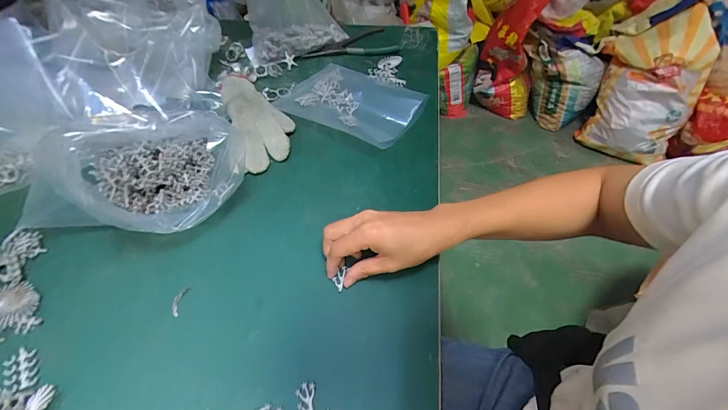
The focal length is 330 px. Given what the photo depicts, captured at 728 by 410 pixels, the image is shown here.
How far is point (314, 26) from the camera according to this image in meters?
0.597

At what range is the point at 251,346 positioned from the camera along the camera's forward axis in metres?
0.310

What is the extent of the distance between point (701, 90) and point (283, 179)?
1.653m

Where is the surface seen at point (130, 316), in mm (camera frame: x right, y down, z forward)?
(-232, 111, 330)

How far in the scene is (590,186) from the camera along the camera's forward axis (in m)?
0.357

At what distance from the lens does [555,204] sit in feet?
1.160

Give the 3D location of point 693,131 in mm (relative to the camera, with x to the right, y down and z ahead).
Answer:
(1312, -294, 1322)

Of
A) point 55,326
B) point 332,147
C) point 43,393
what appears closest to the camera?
point 43,393

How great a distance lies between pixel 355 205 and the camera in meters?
0.402

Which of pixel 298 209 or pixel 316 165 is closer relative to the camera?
pixel 298 209

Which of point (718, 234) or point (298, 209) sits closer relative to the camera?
point (718, 234)

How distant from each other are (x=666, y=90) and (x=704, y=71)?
0.436 ft

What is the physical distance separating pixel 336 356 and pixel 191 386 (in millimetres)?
130

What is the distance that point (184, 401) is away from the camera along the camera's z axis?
0.942ft

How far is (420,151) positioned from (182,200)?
0.303 m

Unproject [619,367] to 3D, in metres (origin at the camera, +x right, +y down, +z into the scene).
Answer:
(0.162, 0.103, 0.211)

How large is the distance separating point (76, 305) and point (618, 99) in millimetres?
1749

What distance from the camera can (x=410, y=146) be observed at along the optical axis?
452 mm

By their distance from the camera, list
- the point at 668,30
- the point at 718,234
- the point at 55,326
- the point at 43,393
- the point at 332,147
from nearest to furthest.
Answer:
the point at 718,234 < the point at 43,393 < the point at 55,326 < the point at 332,147 < the point at 668,30

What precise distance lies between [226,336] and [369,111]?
1.122 ft

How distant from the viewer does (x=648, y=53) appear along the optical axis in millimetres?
1321

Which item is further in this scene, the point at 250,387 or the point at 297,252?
the point at 297,252

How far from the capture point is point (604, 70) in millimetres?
1419
